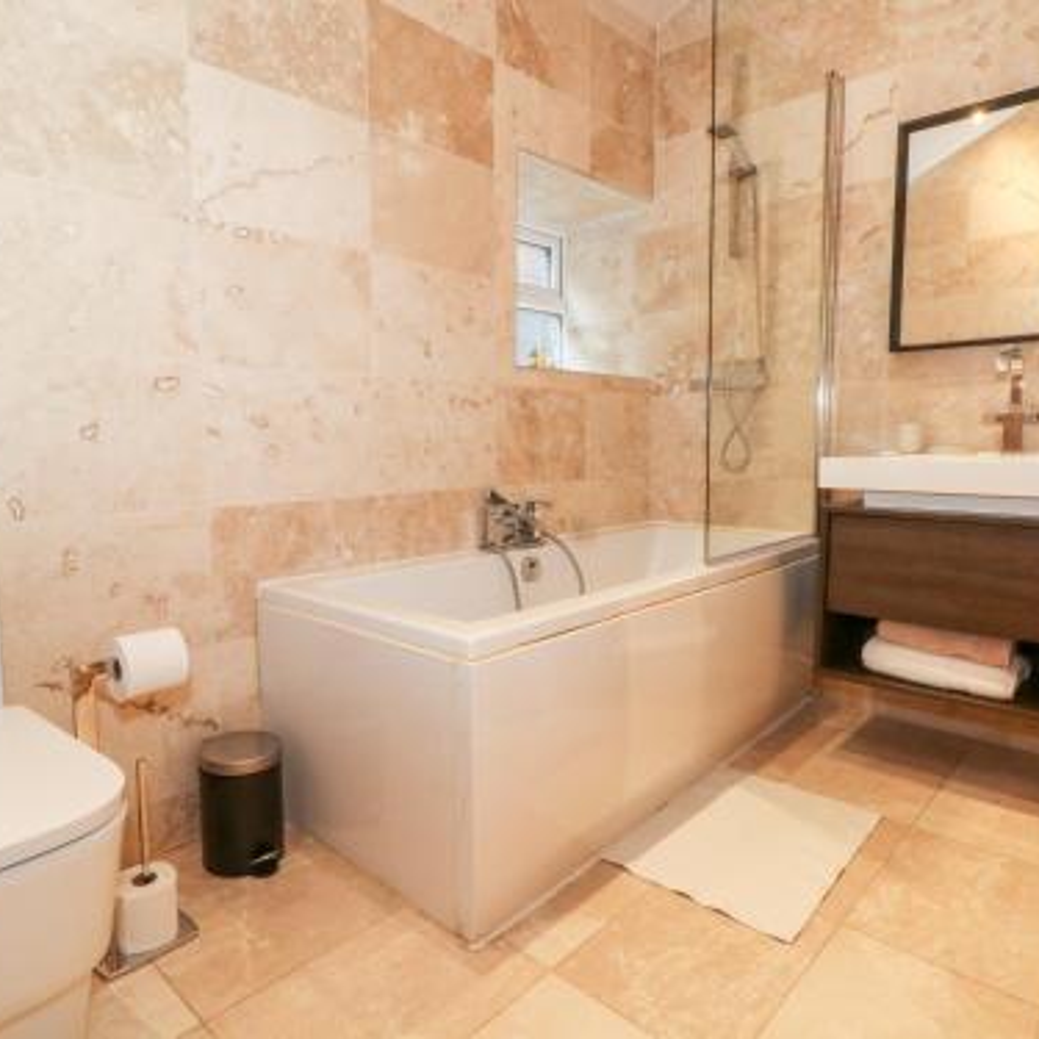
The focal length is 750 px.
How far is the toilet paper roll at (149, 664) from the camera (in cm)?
142.8
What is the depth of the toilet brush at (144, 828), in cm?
148.2
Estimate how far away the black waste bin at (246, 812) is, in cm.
163.8
